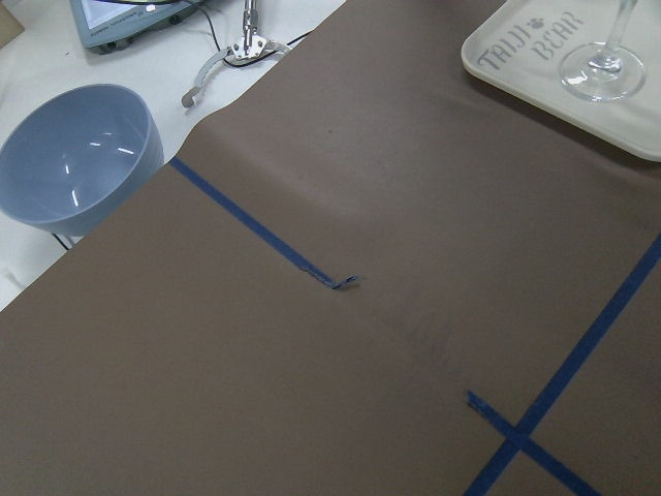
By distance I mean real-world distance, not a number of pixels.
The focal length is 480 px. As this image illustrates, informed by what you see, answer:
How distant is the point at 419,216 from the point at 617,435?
207 millimetres

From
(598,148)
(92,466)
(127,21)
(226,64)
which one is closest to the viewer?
(92,466)

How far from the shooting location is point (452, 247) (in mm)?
386

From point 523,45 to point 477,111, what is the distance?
0.089 meters

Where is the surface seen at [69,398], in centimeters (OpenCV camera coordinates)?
(-21.5, 12.2, 39.5)

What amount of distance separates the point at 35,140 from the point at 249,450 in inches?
17.64

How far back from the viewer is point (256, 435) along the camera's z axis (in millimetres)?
351

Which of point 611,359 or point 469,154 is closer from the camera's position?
point 611,359

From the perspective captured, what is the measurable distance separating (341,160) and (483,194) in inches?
5.21

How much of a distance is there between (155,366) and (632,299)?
0.366 metres

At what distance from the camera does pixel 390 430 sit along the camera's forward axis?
0.334 m

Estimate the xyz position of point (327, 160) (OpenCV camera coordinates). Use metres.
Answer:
(-0.003, -0.085, 0.451)

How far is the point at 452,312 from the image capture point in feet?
1.187

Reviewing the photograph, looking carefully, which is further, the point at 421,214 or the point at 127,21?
the point at 127,21

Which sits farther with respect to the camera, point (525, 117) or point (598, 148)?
point (525, 117)

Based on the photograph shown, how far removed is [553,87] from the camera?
0.434 meters

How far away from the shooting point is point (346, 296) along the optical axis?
15.18 inches

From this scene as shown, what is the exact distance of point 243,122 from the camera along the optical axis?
1.626 ft

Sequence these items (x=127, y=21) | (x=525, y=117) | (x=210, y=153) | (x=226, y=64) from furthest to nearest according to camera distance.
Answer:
1. (x=127, y=21)
2. (x=226, y=64)
3. (x=210, y=153)
4. (x=525, y=117)

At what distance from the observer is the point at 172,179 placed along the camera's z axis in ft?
1.574

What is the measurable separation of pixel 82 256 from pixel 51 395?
0.130 metres

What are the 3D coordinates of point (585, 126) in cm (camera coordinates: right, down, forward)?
(21.4, -10.5, 40.4)

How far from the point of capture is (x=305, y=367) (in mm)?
366
